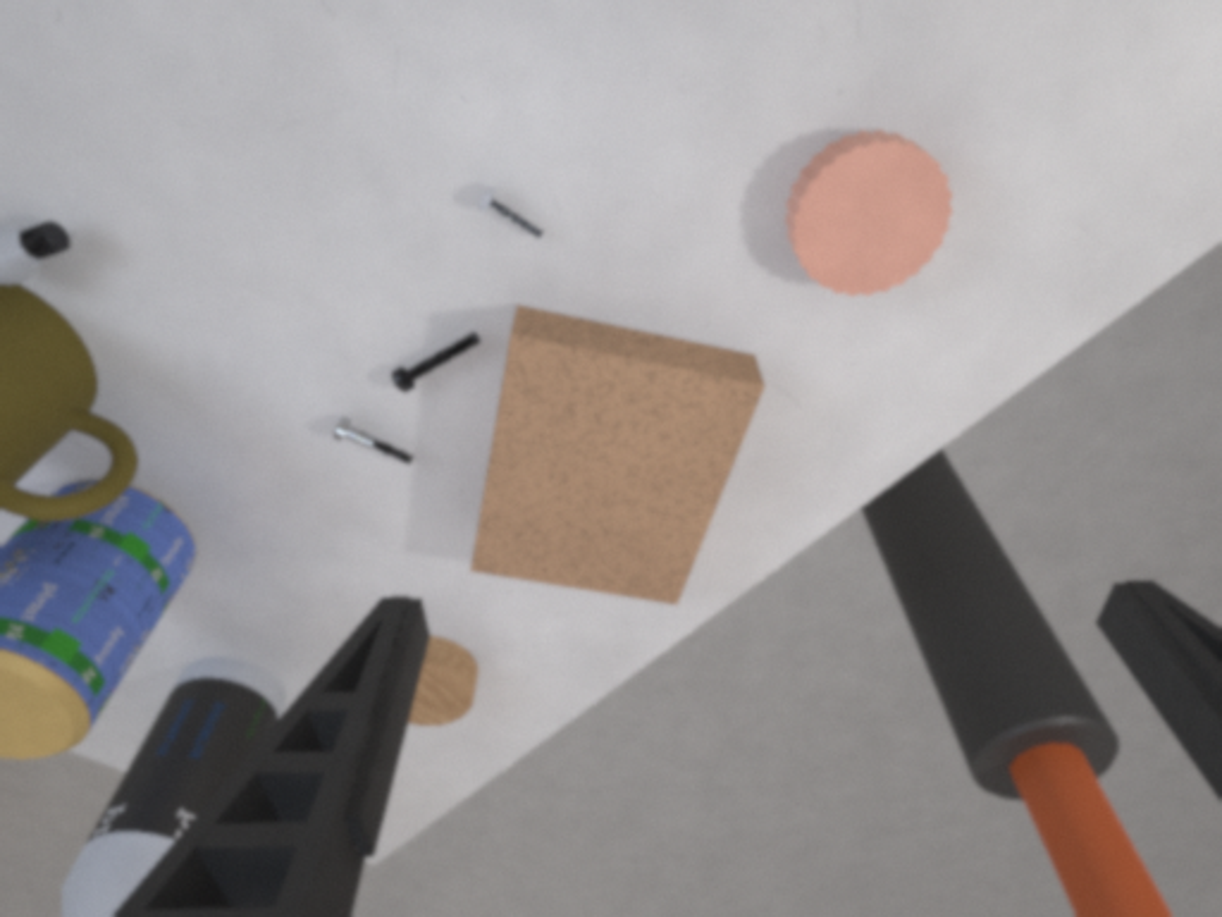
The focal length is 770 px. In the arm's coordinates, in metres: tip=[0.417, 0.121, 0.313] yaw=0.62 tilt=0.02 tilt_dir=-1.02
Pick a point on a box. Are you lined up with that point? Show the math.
Box: at (609, 454)
Spot straight below the gripper: (666, 164)
Offset right in the picture: about -0.025 m
Offset up in the picture: about -0.114 m
Picture right, in the arm's axes = (cos(yaw), sin(yaw)) = (cos(0.62), sin(0.62)) = (0.814, 0.581)
Picture up, in the arm's axes = (-sin(yaw), cos(yaw)) = (-0.581, 0.814)
Move = offset right * picture right + offset up * picture up = -0.025 * (0.814, 0.581) + (-0.114) * (-0.581, 0.814) = (0.046, -0.107) m
Target = tip + move = (0.417, 0.121) + (0.046, -0.107) = (0.463, 0.014) m
Length of the move = sqrt(0.046^2 + (-0.107)^2) = 0.116 m
Lined up (within 0.02 m)? 0.116 >= 0.02, so no
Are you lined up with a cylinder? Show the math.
Cylinder: at (445, 684)
Spot straight below the gripper: (666, 164)
Offset right in the picture: about -0.123 m
Offset up in the picture: about -0.276 m
Picture right, in the arm's axes = (cos(yaw), sin(yaw)) = (cos(0.62), sin(0.62)) = (0.814, 0.581)
Picture up, in the arm's axes = (-sin(yaw), cos(yaw)) = (-0.581, 0.814)
Move = offset right * picture right + offset up * picture up = -0.123 * (0.814, 0.581) + (-0.276) * (-0.581, 0.814) = (0.060, -0.296) m
Target = tip + move = (0.417, 0.121) + (0.060, -0.296) = (0.477, -0.175) m
Length of the move = sqrt(0.060^2 + (-0.296)^2) = 0.302 m
Lined up (within 0.02 m)? 0.302 >= 0.02, so no
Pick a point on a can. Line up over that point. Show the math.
Can: at (82, 614)
Spot straight below the gripper: (666, 164)
Offset right in the picture: about -0.248 m
Offset up in the picture: about -0.155 m
Picture right, in the arm's axes = (cos(yaw), sin(yaw)) = (cos(0.62), sin(0.62)) = (0.814, 0.581)
Picture up, in the arm's axes = (-sin(yaw), cos(yaw)) = (-0.581, 0.814)
Move = offset right * picture right + offset up * picture up = -0.248 * (0.814, 0.581) + (-0.155) * (-0.581, 0.814) = (-0.112, -0.270) m
Target = tip + move = (0.417, 0.121) + (-0.112, -0.270) = (0.305, -0.149) m
Length of the move = sqrt((-0.112)^2 + (-0.270)^2) = 0.292 m
Lined up before the move (within 0.02 m)? 0.292 >= 0.02, so no
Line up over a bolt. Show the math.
Bolt: at (507, 213)
Spot straight below the gripper: (666, 164)
Offset right in the picture: about -0.061 m
Offset up in the picture: about -0.015 m
Picture right, in the arm's axes = (cos(yaw), sin(yaw)) = (cos(0.62), sin(0.62)) = (0.814, 0.581)
Picture up, in the arm's axes = (-sin(yaw), cos(yaw)) = (-0.581, 0.814)
Move = offset right * picture right + offset up * picture up = -0.061 * (0.814, 0.581) + (-0.015) * (-0.581, 0.814) = (-0.041, -0.048) m
Target = tip + move = (0.417, 0.121) + (-0.041, -0.048) = (0.376, 0.073) m
Length of the move = sqrt((-0.041)^2 + (-0.048)^2) = 0.063 m
Lined up before the move (within 0.02 m)? 0.063 >= 0.02, so no
